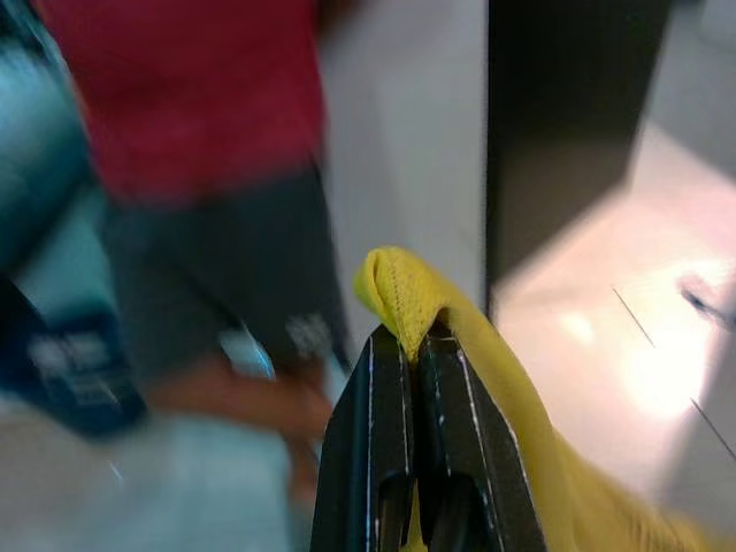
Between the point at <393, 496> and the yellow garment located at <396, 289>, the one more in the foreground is the point at <393, 496>.
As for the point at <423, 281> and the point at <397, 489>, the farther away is the point at <423, 281>.
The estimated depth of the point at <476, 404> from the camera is 0.07 m.
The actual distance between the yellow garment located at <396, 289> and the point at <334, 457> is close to 0.04 m.
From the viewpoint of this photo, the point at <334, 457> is 0.07 m away.
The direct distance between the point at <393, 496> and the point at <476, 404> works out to 0.02 m.
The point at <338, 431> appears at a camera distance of 0.07 m.
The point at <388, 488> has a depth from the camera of 0.07 m.
